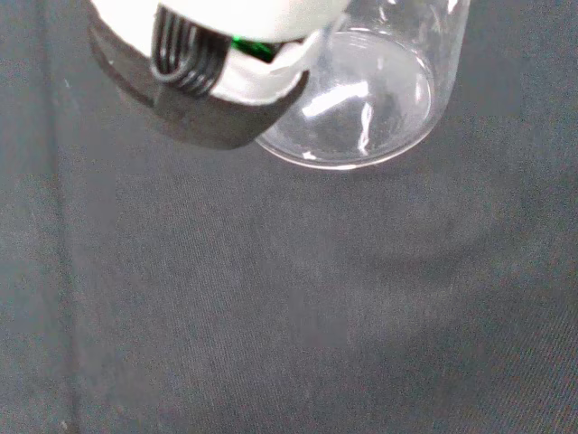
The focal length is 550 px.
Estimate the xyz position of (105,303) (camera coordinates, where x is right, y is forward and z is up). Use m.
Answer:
(-0.055, 0.165, -0.025)

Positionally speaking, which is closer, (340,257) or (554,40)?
(340,257)

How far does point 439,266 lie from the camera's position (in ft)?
0.547

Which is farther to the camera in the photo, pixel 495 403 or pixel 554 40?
pixel 554 40

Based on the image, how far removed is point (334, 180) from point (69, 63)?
0.429ft

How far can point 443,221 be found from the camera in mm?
175

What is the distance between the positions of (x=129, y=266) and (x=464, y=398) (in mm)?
104

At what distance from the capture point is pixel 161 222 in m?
0.182

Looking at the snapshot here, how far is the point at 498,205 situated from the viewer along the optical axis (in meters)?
0.179

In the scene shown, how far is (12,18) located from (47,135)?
0.291ft

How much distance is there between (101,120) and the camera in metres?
0.214

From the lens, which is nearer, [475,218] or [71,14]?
[475,218]

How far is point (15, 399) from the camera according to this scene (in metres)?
0.148

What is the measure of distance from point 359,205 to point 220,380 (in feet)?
0.230

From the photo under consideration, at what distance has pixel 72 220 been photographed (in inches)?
7.28

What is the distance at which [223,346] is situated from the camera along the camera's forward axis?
15.5 cm

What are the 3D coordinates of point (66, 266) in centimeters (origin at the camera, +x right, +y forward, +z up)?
(-7.0, 17.4, -1.5)

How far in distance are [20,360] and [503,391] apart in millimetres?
131

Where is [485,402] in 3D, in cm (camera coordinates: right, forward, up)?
(5.0, 14.2, -4.7)

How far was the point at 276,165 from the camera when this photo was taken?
0.195 meters

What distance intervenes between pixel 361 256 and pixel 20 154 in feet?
0.432
